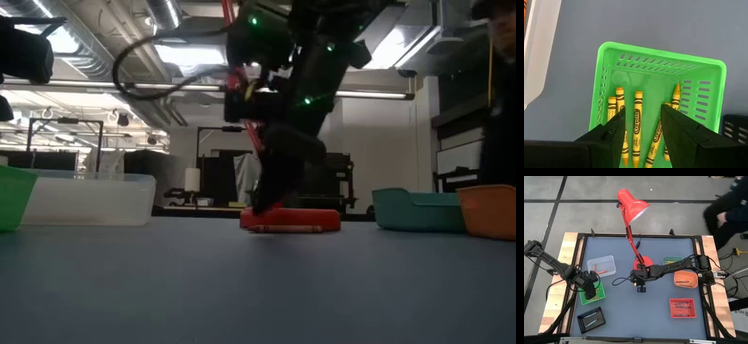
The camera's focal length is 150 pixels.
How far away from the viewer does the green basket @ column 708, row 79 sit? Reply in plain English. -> The camera is 15.2cm from the green basket @ column 708, row 79.
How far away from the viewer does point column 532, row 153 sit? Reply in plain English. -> The camera is 3.4cm from point column 532, row 153.
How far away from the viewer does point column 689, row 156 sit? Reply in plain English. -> The camera is 6.6cm from point column 689, row 156.
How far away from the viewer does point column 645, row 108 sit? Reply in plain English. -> The camera is 18.5cm from point column 645, row 108.
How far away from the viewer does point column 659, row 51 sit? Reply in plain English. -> The camera is 12.5cm from point column 659, row 51.
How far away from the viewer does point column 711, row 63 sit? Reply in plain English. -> The camera is 13.6cm from point column 711, row 63.
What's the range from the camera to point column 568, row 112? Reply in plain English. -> It's 16.5cm away.
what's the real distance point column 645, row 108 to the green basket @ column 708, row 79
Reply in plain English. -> Around 7.6cm.
